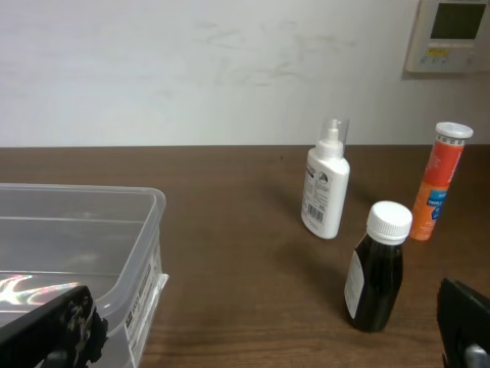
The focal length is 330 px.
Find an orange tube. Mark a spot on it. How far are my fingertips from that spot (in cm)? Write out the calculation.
Where the fingertips would meet: at (251, 304), depth ≈ 9.5 cm
Orange tube: at (437, 182), depth ≈ 35.8 cm
Ahead = object depth - fingertip depth = 35.8 - 9.5 = 26.3 cm
Right of the fingertips ≈ 20.2 cm
Down from the fingertips ≈ -3.5 cm
Straight-line distance = sqrt(ahead^2 + right^2 + down^2) = sqrt(26.3^2 + 20.2^2 + (-3.5)^2) = 33.3 cm
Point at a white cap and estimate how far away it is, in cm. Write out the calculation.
Pixel: (389, 222)
Opposite edges: (369, 216), (409, 230)
Apparent size = sqrt((409 - 369)^2 + (230 - 216)^2) = 42 px
Real size ≈ 2.9 cm
Distance from the camera = focal length * real size / apparent size = 330 * 2.9 / 42 = 22.8 cm
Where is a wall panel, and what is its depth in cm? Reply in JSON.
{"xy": [471, 36], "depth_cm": 57.2}
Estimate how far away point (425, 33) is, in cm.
56.1
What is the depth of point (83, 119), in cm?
58.3
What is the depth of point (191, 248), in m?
0.369
